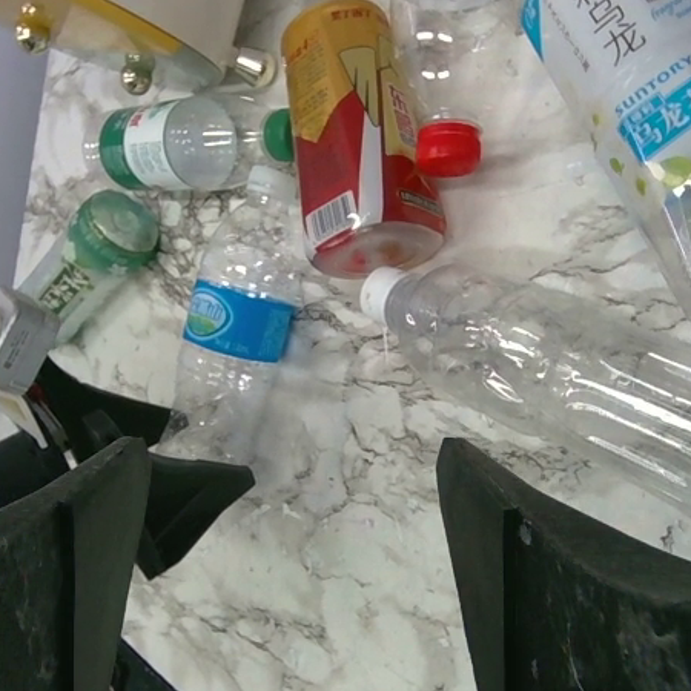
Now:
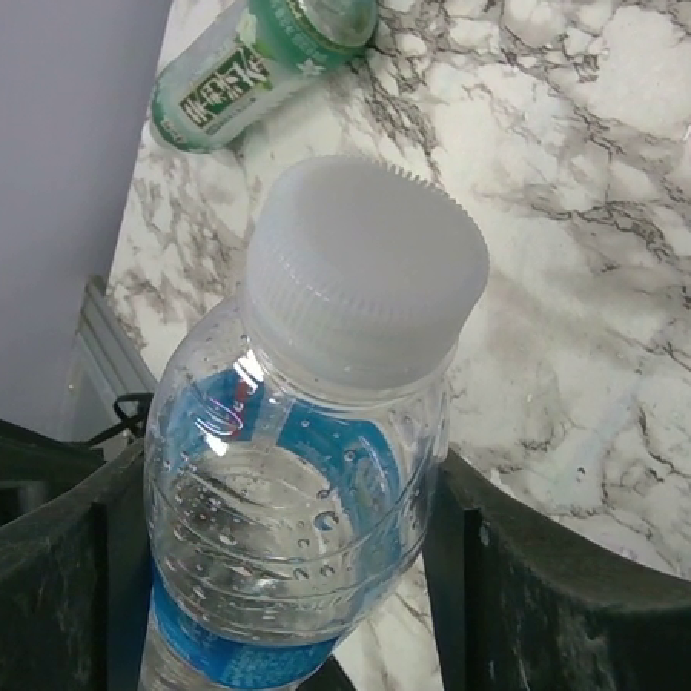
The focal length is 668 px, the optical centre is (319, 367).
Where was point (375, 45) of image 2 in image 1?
[160, 249]
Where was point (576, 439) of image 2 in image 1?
[324, 459]
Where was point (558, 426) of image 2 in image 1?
[312, 455]
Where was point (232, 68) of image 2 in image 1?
[63, 279]
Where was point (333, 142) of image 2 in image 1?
[145, 318]
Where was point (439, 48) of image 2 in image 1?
[198, 242]
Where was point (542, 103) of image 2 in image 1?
[258, 260]
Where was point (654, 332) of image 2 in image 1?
[345, 373]
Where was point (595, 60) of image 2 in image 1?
[280, 230]
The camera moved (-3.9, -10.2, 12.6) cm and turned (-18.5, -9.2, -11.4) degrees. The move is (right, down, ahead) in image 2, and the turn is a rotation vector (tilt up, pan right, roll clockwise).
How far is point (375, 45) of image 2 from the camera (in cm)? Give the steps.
Match in image 1: (160, 249)
Lens distortion: small
With the camera's turn undone = (160, 249) rotated by (18.5, 9.2, 11.4) degrees = (309, -12)
Parallax in x = 309 - 375 = -66 px
Pixels from centre = 309 - 319 = -10 px
Depth = (focal length · move right - pixels from centre · move ahead) / parallax = (668 · (-3.9) - (-10) · 12.6) / (-66) = (-2605.2 - (-126)) / (-66) = -2479.2 / (-66) = 37.6 cm
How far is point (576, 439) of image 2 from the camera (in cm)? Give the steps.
Match in image 1: (324, 459)
Lens distortion: small
With the camera's turn undone = (324, 459) rotated by (18.5, 9.2, 11.4) degrees = (436, 252)
Parallax in y = 252 - 439 = -187 px
Pixels from centre = 252 - 367 = -115 px
Depth = (focal length · move down - pixels from centre · move ahead) / parallax = (668 · (-10.2) - (-115) · 12.6) / (-187) = (-6813.6 - (-1449)) / (-187) = -5364.6 / (-187) = 28.7 cm
